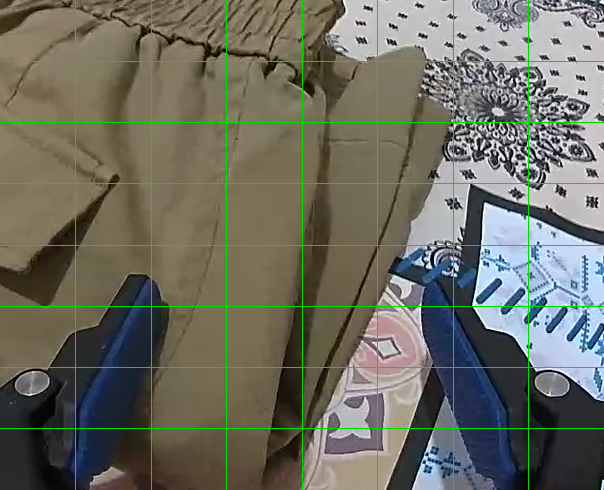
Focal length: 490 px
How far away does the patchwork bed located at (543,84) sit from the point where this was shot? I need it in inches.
9.6
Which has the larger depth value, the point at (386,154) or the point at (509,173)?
point at (509,173)
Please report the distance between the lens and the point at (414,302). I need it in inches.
6.1
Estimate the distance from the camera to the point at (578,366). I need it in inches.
6.0
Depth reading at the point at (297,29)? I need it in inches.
7.2
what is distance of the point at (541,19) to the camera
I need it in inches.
10.9
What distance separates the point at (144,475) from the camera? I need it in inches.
4.6
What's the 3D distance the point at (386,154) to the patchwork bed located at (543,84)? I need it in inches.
5.5
